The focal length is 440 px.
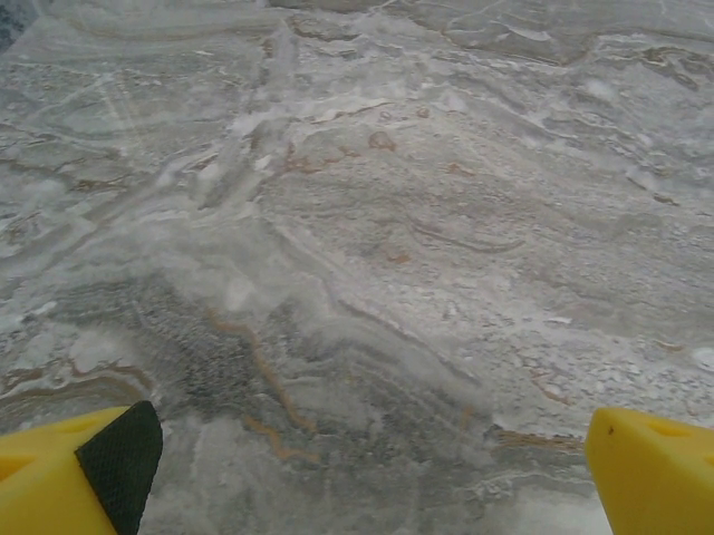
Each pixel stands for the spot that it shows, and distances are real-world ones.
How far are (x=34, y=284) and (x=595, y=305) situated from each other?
0.734 ft

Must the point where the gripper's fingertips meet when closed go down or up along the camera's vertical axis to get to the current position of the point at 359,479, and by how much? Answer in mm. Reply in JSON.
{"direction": "down", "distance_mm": 30}

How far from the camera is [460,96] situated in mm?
251

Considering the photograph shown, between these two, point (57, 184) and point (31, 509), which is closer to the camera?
point (31, 509)

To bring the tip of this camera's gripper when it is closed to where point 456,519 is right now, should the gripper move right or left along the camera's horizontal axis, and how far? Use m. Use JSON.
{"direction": "right", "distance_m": 0.027}

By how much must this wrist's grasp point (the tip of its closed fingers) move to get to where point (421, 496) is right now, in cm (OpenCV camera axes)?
(1.7, 3.4, 3.9)

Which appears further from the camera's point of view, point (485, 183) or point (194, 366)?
point (485, 183)

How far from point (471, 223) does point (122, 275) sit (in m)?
0.149

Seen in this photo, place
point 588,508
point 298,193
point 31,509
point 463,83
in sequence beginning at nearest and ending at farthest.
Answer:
point 31,509
point 588,508
point 298,193
point 463,83

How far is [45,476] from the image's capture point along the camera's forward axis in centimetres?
6.4

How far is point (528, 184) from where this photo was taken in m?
0.211

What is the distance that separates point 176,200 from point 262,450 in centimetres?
12.2

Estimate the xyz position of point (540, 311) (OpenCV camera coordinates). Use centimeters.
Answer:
(6.9, 1.7, 17.0)

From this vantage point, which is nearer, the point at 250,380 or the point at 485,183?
the point at 250,380

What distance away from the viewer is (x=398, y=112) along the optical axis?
24.2 centimetres

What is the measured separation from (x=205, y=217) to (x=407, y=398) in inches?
4.63

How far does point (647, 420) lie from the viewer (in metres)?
0.080

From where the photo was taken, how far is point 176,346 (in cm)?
15.9

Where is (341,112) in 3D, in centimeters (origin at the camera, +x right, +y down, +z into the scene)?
(-1.1, -8.6, 24.1)

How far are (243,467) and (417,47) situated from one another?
0.262m

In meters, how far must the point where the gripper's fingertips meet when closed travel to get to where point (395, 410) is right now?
0.056

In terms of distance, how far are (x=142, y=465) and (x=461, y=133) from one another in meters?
0.207

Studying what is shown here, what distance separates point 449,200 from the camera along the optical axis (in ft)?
0.669

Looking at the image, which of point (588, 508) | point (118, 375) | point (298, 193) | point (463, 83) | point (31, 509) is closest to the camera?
point (31, 509)

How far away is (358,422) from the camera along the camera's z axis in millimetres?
144

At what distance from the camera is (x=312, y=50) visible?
0.278 metres

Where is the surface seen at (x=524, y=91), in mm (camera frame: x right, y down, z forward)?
(95, -103, 255)
